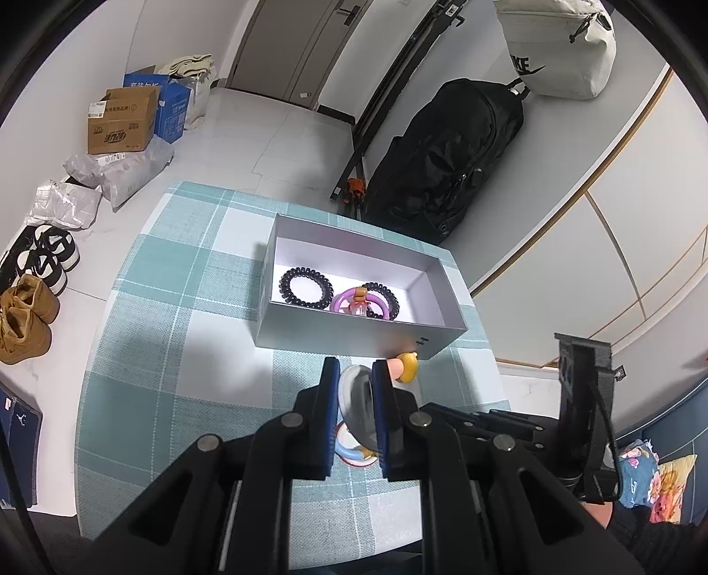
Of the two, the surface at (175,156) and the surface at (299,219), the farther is the surface at (175,156).
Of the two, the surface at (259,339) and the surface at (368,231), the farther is the surface at (368,231).
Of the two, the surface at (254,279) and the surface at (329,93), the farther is the surface at (329,93).
